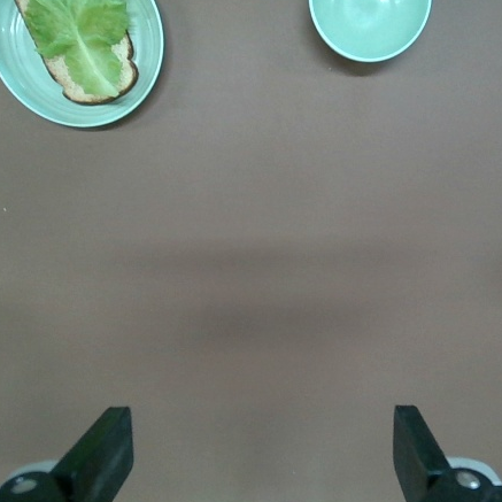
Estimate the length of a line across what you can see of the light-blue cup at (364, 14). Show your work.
Physical size ≈ 12.9 cm
Opposite edges: (311, 14), (429, 14)
Size in pixels = 429 − 311 = 118 px
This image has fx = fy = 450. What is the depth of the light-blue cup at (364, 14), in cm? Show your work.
Depth = focal length × physical size ÷ size in pixels = 450 × 12.9 ÷ 118 = 49.2 cm
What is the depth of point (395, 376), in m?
0.629
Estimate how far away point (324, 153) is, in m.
0.562
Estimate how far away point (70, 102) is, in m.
0.533
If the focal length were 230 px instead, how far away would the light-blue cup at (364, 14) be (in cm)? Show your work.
Depth = focal length × physical size ÷ size in pixels = 230 × 12.9 ÷ 118 = 25.1 cm
